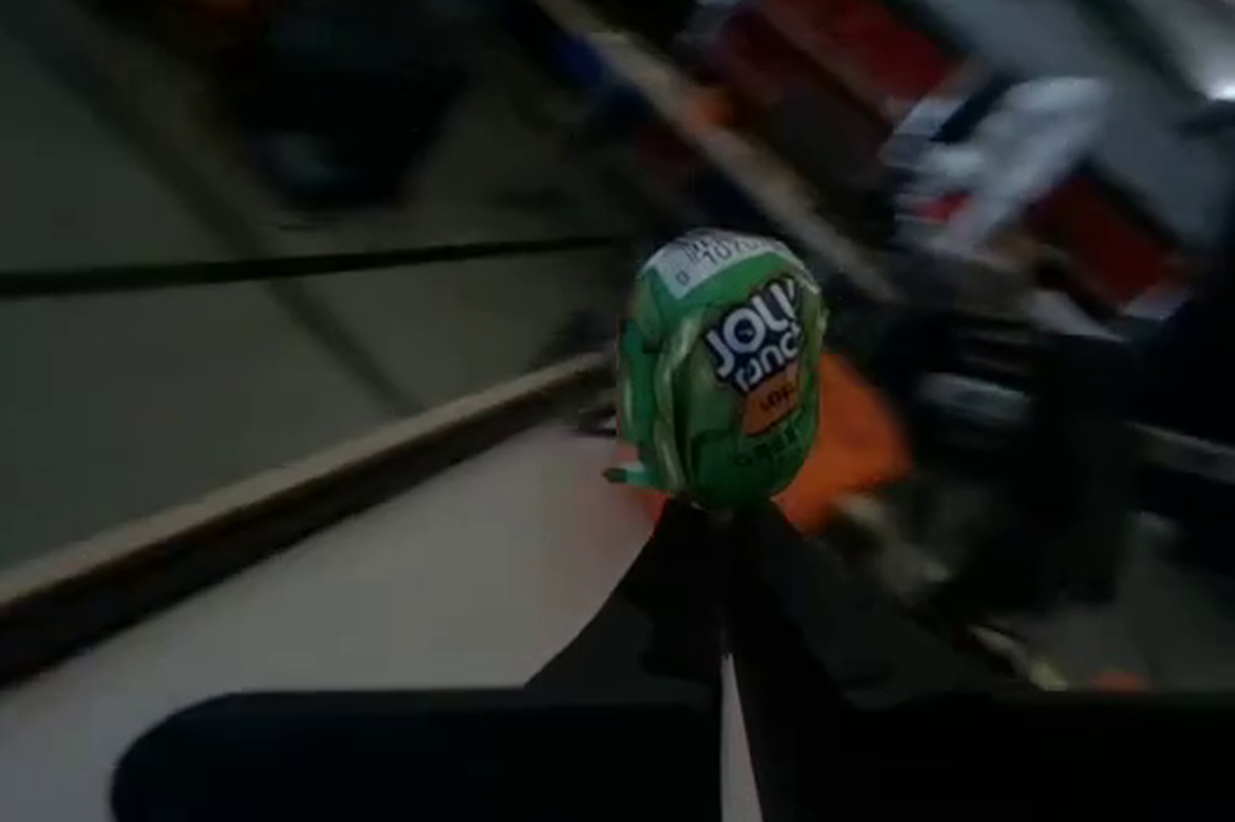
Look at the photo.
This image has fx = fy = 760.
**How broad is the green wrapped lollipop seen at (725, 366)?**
0.027 m

